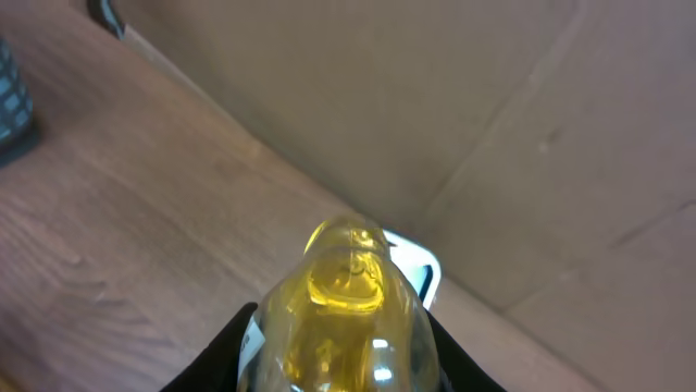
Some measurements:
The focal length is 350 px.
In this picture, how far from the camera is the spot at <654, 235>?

0.269 metres

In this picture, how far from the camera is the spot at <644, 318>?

0.315 metres

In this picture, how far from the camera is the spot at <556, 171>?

0.288 metres

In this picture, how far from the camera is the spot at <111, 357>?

0.323 metres

